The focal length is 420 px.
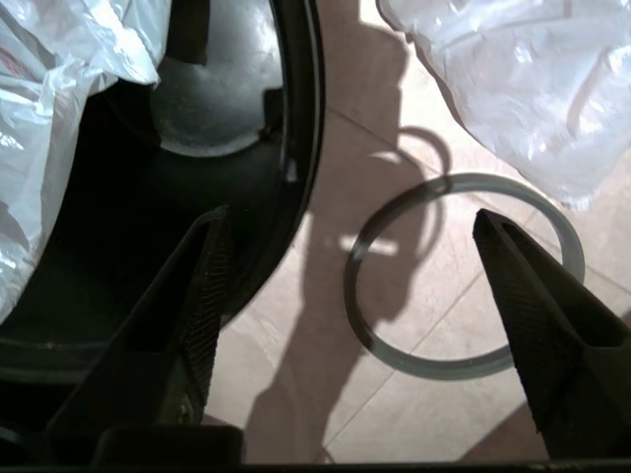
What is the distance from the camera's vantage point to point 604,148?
0.326 metres

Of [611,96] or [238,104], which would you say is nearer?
[611,96]

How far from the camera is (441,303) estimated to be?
48.1cm

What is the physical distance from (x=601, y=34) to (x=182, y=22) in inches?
12.27

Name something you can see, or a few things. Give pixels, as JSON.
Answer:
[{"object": "bin wall", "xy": [268, 217]}]

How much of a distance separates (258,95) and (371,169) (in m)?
0.127

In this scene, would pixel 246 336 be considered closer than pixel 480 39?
No

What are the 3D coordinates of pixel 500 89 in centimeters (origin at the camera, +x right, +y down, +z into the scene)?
(13.3, -10.6, 30.1)

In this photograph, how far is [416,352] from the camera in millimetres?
517

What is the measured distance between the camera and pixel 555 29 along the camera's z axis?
0.235 metres

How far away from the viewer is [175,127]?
1.327 feet

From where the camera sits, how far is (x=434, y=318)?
0.492 m

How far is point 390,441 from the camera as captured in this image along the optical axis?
1.961 ft

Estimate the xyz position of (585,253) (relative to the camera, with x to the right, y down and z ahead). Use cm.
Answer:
(28.6, 1.9, 43.9)

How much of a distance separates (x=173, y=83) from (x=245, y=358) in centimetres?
33.5

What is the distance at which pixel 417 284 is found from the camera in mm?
470

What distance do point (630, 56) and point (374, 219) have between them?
24.3 cm

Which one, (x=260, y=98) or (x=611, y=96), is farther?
(x=260, y=98)
